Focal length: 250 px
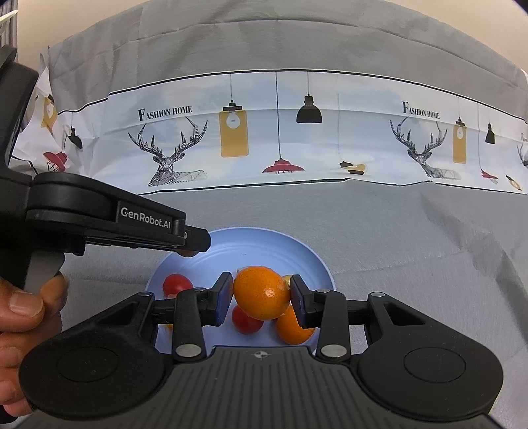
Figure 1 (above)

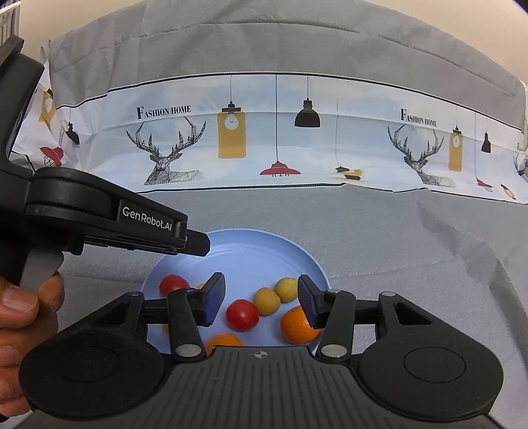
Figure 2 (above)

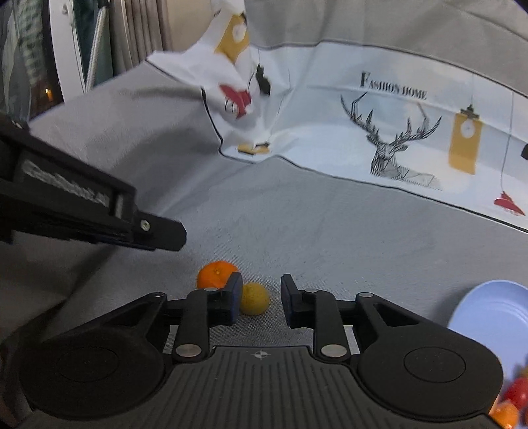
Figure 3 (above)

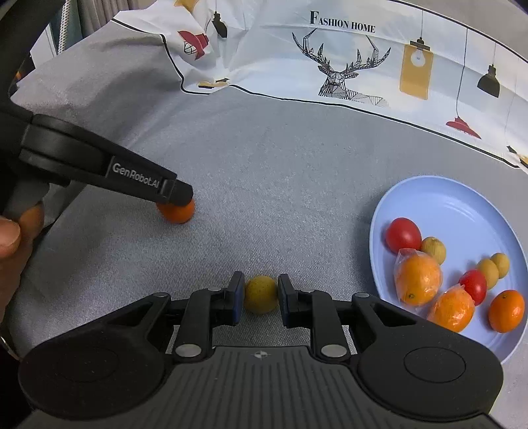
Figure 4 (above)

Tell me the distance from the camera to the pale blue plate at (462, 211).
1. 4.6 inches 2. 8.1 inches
2
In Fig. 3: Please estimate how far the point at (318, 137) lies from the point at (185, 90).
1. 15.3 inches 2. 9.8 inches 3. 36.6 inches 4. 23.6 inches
2
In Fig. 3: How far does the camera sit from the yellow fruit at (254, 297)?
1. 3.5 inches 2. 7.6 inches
2
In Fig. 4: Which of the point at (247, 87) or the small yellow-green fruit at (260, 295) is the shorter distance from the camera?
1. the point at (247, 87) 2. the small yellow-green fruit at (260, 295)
2
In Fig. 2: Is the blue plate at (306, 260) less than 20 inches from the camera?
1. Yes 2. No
1
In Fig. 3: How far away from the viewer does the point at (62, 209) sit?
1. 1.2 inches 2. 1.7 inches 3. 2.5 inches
3
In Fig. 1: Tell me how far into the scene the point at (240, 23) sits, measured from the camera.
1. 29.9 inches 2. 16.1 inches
2
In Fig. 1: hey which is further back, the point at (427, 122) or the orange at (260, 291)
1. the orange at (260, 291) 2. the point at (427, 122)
2
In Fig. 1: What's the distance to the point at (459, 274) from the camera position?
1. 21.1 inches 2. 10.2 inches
2
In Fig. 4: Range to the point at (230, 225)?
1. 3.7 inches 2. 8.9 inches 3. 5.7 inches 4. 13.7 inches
2
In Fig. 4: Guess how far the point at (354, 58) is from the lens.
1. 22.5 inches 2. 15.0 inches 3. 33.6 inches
2
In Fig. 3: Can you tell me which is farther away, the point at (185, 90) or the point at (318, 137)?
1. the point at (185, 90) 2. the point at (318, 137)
2
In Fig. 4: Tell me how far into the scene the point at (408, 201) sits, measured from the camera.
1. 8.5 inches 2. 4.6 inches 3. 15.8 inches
1
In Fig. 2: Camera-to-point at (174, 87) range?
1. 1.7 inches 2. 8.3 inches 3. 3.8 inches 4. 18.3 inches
4
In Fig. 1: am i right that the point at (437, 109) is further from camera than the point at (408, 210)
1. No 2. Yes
2
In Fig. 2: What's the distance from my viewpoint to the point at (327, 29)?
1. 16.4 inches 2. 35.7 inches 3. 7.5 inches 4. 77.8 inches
1
